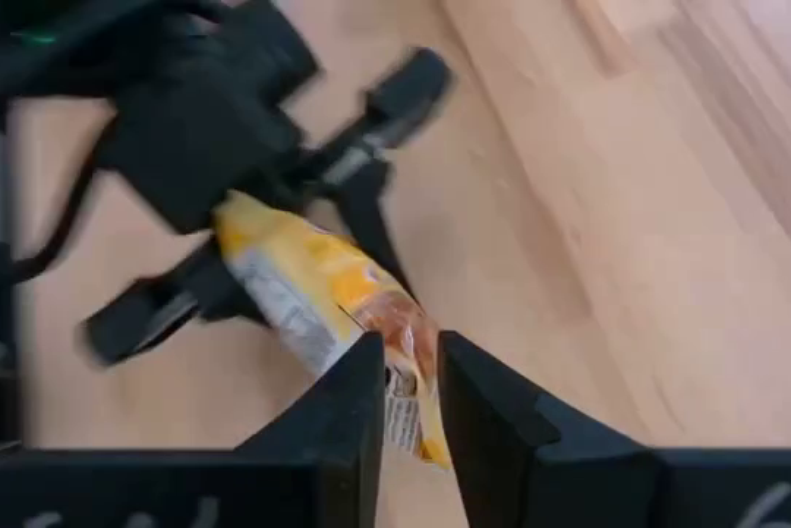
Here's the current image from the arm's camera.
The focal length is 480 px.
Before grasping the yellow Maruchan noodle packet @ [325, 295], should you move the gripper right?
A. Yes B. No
B

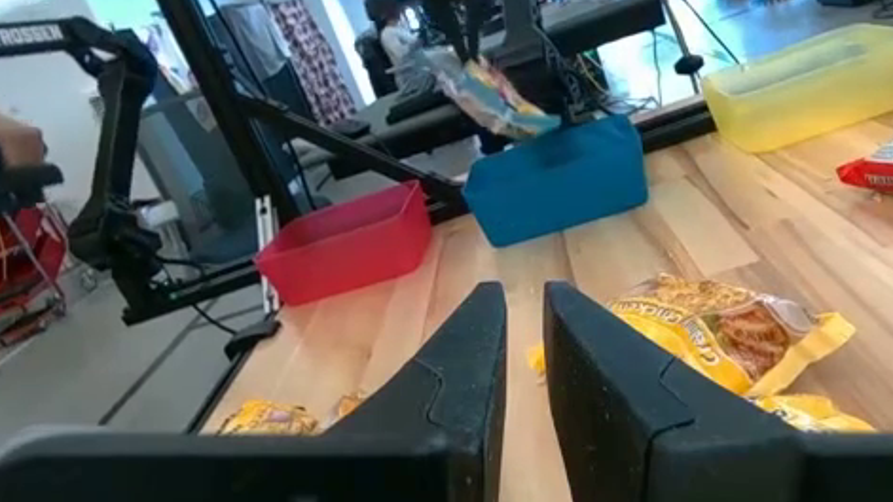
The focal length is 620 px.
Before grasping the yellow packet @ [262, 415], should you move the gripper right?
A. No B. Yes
A

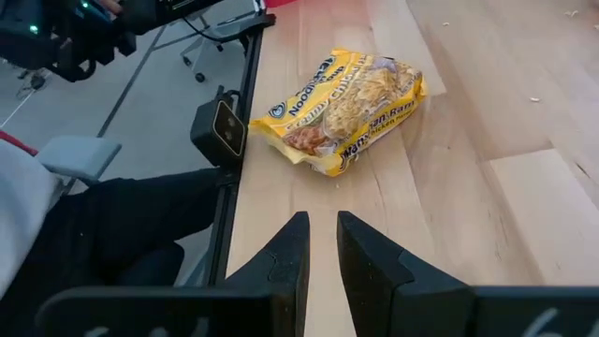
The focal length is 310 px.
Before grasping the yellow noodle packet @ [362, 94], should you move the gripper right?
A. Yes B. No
A

